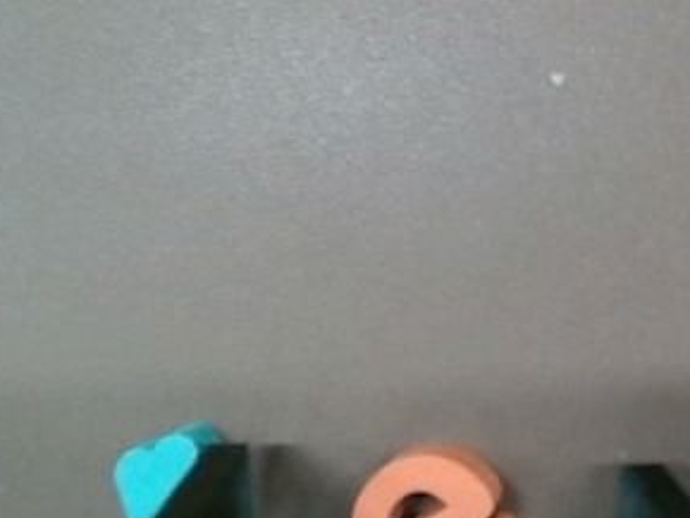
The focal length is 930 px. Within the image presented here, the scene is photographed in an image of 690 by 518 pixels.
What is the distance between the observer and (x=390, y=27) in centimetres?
16.1

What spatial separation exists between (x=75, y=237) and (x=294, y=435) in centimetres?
5.5

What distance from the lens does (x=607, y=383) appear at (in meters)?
0.150

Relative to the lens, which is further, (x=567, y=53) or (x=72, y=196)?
(x=72, y=196)

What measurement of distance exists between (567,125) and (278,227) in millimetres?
54

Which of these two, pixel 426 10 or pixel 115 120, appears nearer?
pixel 426 10

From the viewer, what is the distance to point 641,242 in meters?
0.148

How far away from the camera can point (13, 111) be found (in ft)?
0.611

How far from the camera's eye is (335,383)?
0.166 meters

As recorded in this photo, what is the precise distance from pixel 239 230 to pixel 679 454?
8.5 cm

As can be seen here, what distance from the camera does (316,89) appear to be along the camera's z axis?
0.166m

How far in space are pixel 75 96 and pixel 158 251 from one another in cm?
3.4

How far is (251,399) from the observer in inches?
6.73

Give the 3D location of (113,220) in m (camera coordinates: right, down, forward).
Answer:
(-0.042, -0.008, 0.179)

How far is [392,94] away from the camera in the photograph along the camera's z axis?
0.529 ft

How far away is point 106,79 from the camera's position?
180mm

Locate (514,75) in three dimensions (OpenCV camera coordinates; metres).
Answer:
(0.029, -0.031, 0.154)

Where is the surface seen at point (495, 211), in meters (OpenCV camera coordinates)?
(0.026, -0.008, 0.156)

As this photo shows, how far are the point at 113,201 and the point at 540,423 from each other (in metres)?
0.087

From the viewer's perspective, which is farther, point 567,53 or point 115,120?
point 115,120

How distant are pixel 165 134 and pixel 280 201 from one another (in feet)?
0.084
